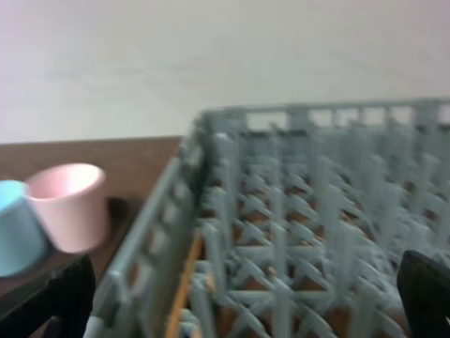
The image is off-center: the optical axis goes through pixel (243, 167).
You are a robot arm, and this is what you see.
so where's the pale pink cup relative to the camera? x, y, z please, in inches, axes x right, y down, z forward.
(-6.9, 1.6, 12.2)

